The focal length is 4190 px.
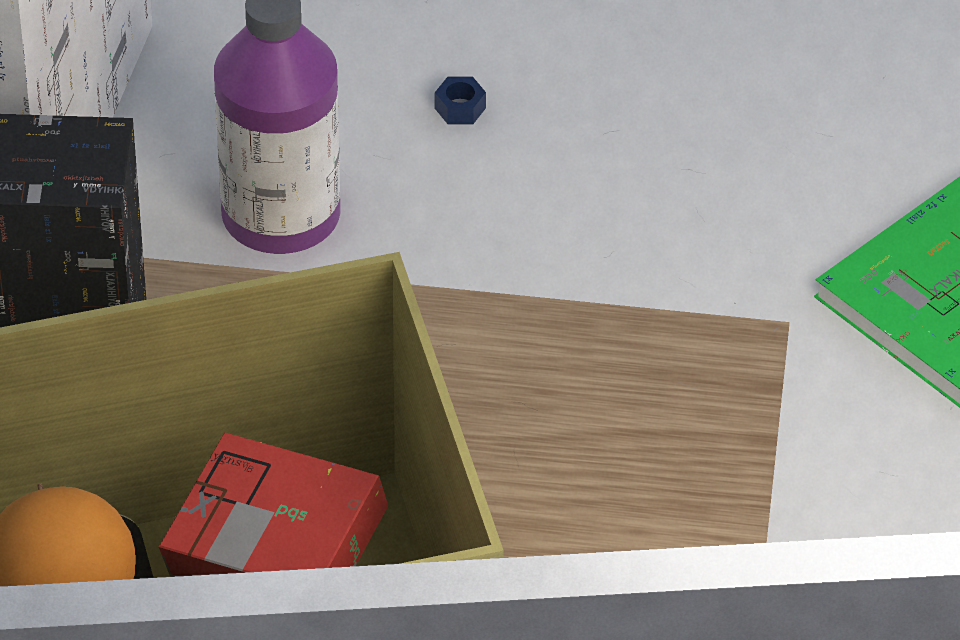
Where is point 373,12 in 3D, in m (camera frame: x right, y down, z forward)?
(-0.063, -0.182, 2.481)

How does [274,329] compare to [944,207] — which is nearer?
[274,329]

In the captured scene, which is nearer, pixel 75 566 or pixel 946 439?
pixel 75 566

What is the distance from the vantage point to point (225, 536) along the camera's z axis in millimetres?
2079

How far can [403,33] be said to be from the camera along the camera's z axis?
8.101 ft

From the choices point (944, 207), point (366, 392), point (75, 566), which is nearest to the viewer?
point (75, 566)

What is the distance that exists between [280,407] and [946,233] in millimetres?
413

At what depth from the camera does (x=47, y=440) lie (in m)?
2.15

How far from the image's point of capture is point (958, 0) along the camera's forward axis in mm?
2492

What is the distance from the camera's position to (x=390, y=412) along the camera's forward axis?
2201 millimetres

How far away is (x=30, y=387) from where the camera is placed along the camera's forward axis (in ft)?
6.93

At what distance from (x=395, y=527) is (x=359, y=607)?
2.208 feet

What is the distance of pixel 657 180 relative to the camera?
94.12 inches

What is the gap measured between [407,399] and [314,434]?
7.1 cm

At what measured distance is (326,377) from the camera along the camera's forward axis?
2.17 m

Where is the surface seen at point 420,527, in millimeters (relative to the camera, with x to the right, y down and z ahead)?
(-31, 108, 2189)

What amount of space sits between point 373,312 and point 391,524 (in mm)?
135
